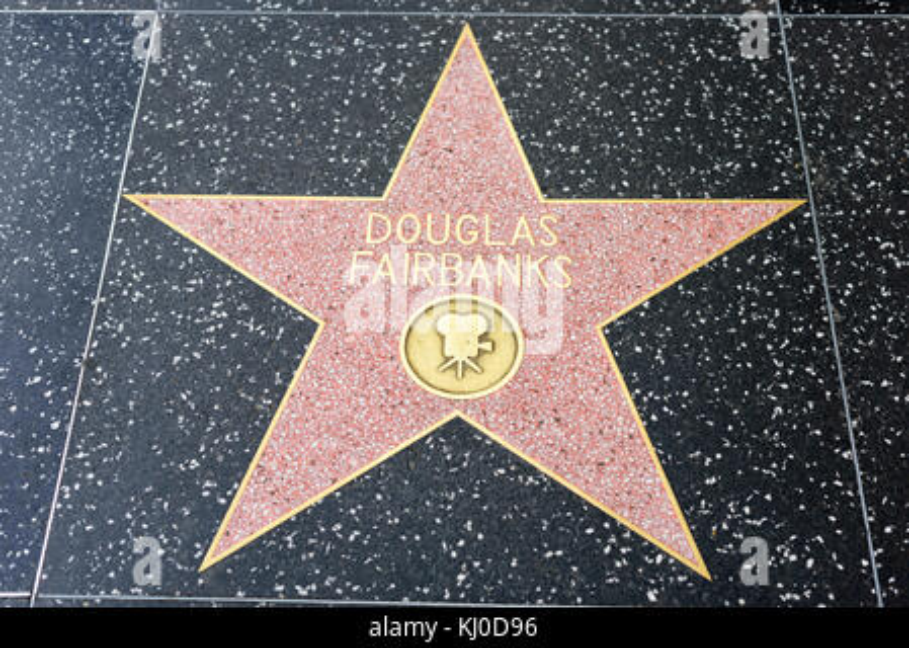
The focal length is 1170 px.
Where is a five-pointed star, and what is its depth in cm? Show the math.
Pixel: (365, 361)
Opposite edges: (128, 197), (796, 203)
Apparent span = sqrt((796 - 128)**2 + (203 - 197)**2) = 668 px
Actual span ~ 84.6 cm
Distance from the camera = focal length * actual span / apparent span = 1170 * 84.6 / 668 = 148.2 cm
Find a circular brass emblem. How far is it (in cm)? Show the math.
Pixel: (462, 347)
Opposite edges: (401, 349), (523, 345)
Apparent span = sqrt((523 - 401)**2 + (349 - 345)**2) = 122 px
Actual span ~ 15.2 cm
Distance from the camera = focal length * actual span / apparent span = 1170 * 15.2 / 122 = 145.8 cm
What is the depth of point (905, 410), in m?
1.439
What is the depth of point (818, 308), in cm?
149.4
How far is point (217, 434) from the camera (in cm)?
143.8
